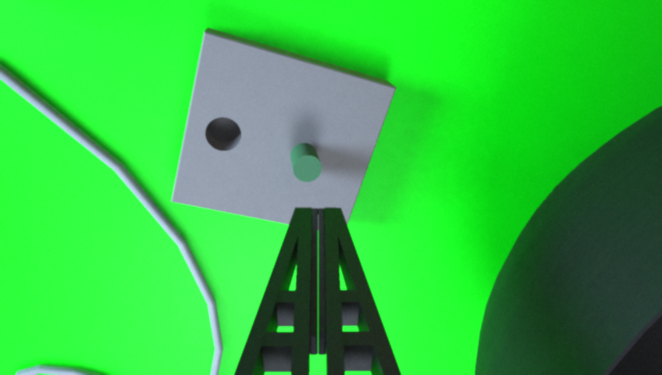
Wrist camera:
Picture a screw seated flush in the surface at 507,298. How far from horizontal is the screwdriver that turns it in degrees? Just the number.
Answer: 19
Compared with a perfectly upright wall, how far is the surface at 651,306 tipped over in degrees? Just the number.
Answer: 2
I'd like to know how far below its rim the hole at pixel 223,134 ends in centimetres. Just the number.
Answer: 1.0
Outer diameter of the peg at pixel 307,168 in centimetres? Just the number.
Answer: 1.0
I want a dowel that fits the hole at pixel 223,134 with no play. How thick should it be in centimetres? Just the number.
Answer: 1.2
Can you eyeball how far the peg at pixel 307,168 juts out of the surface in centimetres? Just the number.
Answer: 1.3
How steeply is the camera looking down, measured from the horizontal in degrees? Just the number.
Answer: 64
